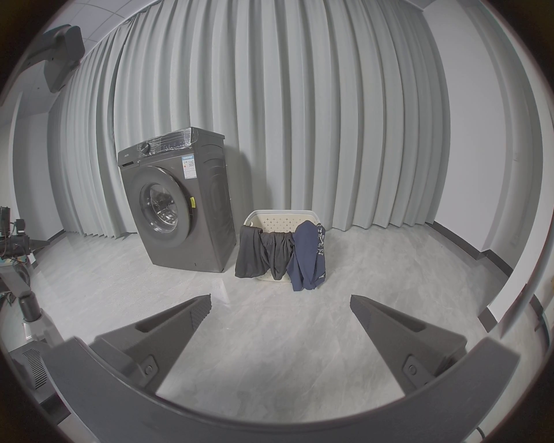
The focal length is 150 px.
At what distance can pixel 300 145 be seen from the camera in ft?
3.42

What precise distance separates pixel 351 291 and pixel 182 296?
941 mm

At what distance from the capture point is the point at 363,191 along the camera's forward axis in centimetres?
122.1

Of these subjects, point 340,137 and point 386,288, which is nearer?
point 386,288

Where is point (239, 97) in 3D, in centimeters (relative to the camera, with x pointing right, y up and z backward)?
(-28.8, 93.7, -91.7)

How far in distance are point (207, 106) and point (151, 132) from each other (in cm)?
60.0

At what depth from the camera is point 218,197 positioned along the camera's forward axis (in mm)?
869

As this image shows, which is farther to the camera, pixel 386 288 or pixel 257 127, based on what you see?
pixel 257 127

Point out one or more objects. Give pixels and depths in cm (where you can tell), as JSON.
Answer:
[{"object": "cream laundry basket", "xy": [282, 223], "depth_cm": 93.2}, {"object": "black garment", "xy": [262, 254], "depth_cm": 69.4}, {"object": "dark grey washing machine", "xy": [173, 202]}, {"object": "navy garment", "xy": [308, 254], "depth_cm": 66.4}, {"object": "dark skirting", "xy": [460, 241]}]

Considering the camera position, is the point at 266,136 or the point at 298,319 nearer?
the point at 298,319

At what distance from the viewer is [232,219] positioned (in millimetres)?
1137

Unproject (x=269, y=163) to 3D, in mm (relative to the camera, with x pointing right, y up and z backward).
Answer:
(-65, 460, -1148)

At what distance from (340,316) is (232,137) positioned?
1330 mm

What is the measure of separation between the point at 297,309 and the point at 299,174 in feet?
3.03

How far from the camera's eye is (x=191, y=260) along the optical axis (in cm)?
84.6

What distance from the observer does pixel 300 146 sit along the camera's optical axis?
3.435 ft

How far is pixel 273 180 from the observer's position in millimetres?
1179

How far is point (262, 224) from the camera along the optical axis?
94.7 centimetres
